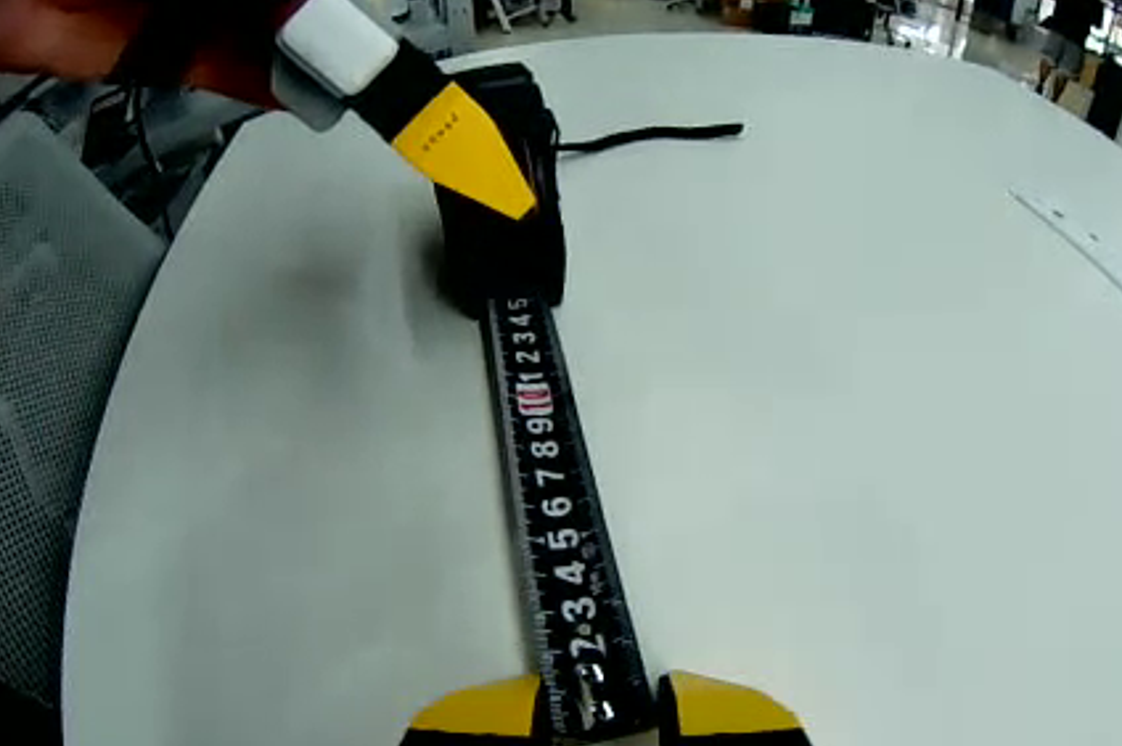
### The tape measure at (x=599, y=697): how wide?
23 mm

